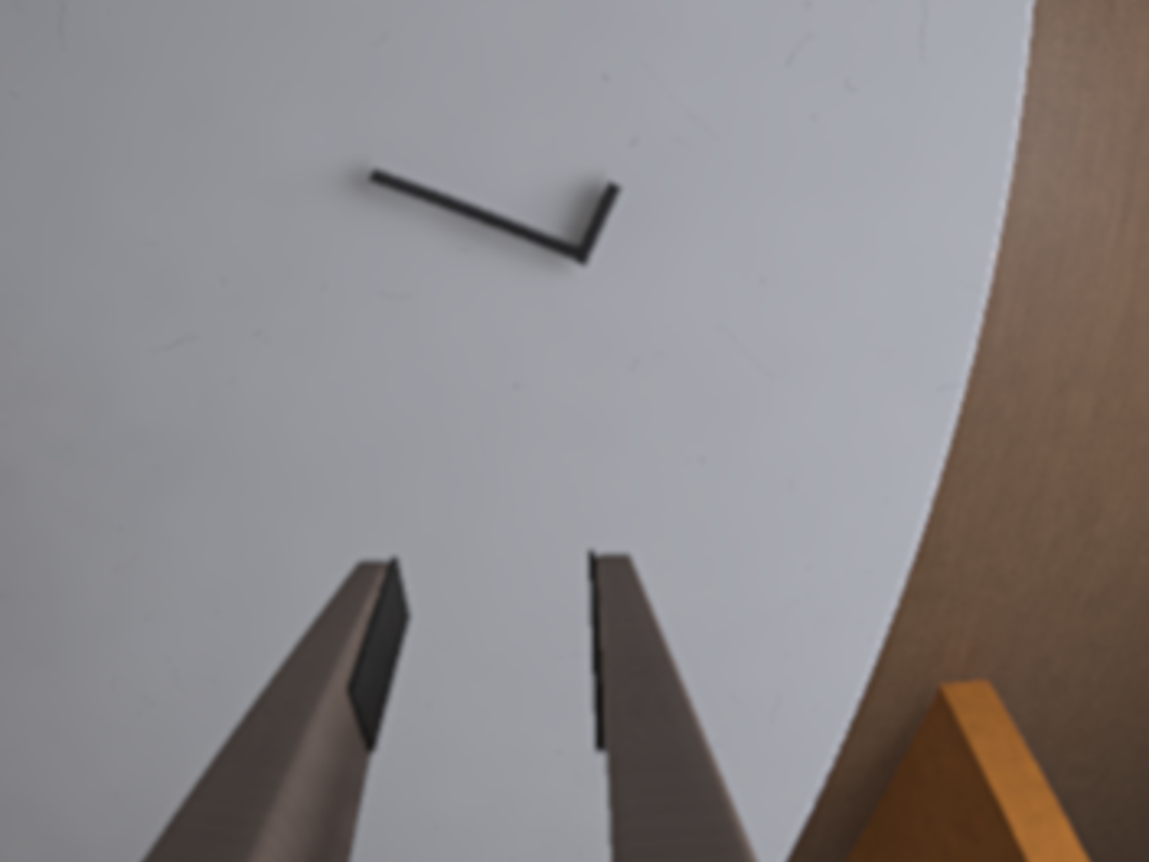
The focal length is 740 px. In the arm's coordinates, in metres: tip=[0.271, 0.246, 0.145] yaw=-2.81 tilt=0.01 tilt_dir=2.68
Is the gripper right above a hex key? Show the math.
Hex key: pixel (504, 223)
Where the gripper would land: (520, 392)
Offset right in the picture ≈ 0.000 m
Offset up in the picture ≈ 0.054 m
Picture right, in the arm's axes = (cos(yaw), sin(yaw)) = (cos(-2.81), sin(-2.81)) = (-0.946, -0.326)
Picture up, in the arm's axes = (-sin(yaw), cos(yaw)) = (0.326, -0.946)
Move = offset right · picture right + offset up · picture up = 0.000 · (-0.946, -0.326) + 0.054 · (0.326, -0.946) = (0.018, -0.051) m
New position = tip + move = (0.271, 0.246) + (0.018, -0.051) = (0.289, 0.195) m
Length of the move = √(0.018² + (-0.051)²) = 0.054 m
Lined up (within 0.02 m)? 0.054 ≥ 0.02, so no
